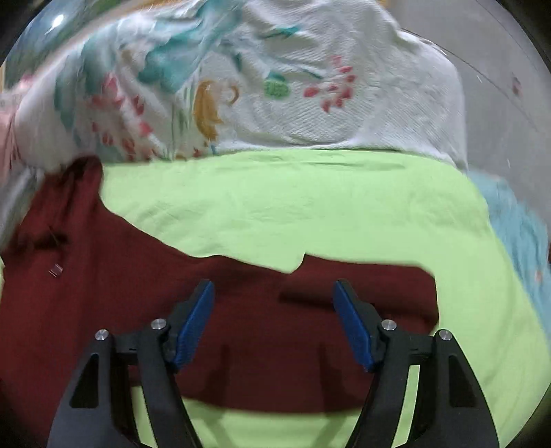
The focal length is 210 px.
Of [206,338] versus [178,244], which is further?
[178,244]

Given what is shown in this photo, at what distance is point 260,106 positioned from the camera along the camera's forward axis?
1.148 ft

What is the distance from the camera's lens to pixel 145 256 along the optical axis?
237mm

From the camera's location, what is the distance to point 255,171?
0.339 metres

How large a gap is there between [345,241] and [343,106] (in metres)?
0.277

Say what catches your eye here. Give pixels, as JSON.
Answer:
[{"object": "outstretched sleeve", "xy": [362, 293]}]

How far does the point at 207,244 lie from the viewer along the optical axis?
0.246m

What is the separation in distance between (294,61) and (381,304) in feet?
1.344

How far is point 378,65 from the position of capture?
0.297 metres

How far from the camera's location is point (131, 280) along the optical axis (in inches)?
8.39

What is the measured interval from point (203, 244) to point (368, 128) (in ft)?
1.226

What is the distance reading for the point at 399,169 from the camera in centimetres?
33.8

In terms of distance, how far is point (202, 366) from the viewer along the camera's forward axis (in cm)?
14.3

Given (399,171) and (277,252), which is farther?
(399,171)

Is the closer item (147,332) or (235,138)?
(147,332)

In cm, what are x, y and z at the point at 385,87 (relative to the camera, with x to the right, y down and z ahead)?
(23.2, -28.8, 31.9)

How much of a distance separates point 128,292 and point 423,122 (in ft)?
2.017

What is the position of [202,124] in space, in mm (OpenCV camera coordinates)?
(-134, -196, 355)
